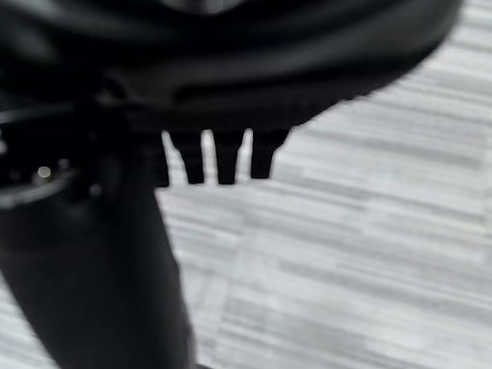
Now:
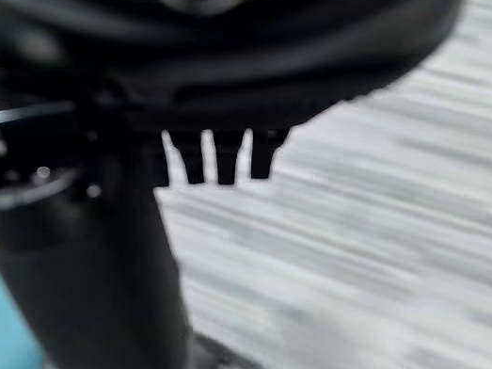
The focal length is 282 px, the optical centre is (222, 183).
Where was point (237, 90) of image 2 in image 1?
on the gripper
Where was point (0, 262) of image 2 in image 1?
on the gripper
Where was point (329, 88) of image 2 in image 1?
on the gripper
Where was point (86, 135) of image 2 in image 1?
on the gripper
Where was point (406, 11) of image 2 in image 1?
on the gripper
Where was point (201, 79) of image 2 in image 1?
on the gripper
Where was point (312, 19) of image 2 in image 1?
on the gripper
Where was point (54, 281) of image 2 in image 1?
on the gripper
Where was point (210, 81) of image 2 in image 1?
on the gripper
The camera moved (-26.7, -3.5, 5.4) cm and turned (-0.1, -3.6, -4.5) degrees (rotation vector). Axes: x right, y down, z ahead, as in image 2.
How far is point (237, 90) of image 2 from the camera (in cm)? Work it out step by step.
Match in image 1: it moves with the camera, so can't triangulate
Estimated depth ~ 5.6 cm
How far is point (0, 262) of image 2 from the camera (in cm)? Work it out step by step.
Match in image 1: it moves with the camera, so can't triangulate
Estimated depth ~ 5.4 cm
